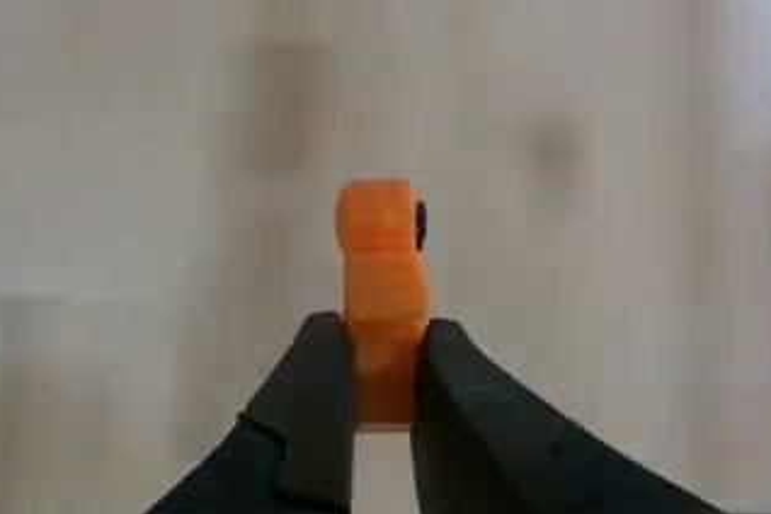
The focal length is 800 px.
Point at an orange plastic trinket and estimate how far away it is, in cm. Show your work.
Location: (381, 275)
Endpoints: (342, 307), (427, 302)
Span in the image = √((427 − 342)² + (307 − 302)²) = 85 px
Actual span ≈ 1.1 cm
Distance = focal length × actual span ÷ span in the image = 800 × 1.1 ÷ 85 = 10.4 cm
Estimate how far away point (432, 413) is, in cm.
8.8
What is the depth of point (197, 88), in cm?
18.2
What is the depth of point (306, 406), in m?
0.08
